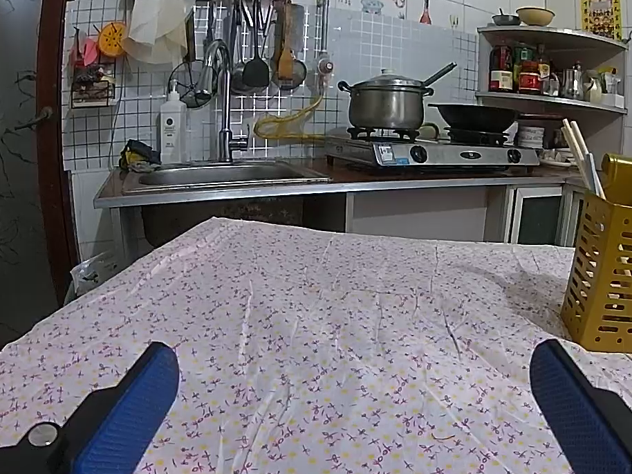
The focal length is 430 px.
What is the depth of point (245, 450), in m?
0.209
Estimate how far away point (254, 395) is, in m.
0.259
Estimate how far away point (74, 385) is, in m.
0.228
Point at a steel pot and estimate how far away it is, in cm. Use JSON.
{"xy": [384, 102], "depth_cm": 129.0}
